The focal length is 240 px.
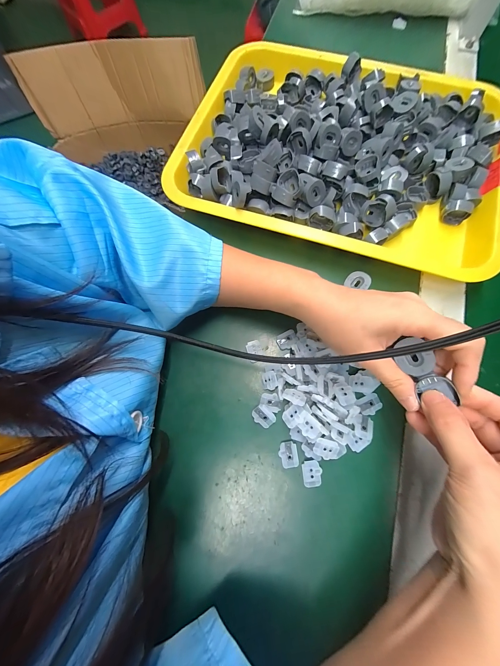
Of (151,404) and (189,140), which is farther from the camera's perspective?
(189,140)

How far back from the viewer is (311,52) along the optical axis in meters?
0.321

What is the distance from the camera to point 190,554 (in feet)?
0.713

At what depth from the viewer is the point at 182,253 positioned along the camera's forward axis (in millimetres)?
214

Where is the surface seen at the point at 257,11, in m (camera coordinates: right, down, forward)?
(0.033, -1.118, 0.806)

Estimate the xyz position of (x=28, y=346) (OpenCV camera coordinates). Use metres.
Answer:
(-0.146, 0.008, 0.173)

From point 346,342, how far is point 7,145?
305mm

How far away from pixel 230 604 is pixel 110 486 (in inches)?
5.72

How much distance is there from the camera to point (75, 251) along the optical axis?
18.8 centimetres

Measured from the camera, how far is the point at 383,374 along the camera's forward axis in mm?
177

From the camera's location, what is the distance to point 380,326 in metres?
0.166

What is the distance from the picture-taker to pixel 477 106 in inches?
10.43

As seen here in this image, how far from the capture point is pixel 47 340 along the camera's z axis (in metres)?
0.181

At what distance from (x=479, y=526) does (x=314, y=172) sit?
0.316 m

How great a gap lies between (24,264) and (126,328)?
7.0 cm

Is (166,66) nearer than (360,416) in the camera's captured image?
No

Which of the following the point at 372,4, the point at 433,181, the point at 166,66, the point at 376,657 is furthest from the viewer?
the point at 166,66

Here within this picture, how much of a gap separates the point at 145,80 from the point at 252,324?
104.9 cm

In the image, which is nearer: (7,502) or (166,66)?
(7,502)

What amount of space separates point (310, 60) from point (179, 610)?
0.631m

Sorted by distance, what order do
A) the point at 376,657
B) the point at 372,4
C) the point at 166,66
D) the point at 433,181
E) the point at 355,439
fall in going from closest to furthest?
the point at 376,657, the point at 355,439, the point at 433,181, the point at 372,4, the point at 166,66

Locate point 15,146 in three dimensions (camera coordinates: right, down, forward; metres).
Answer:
(-0.181, -0.146, 0.197)

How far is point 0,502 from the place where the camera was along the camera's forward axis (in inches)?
5.59
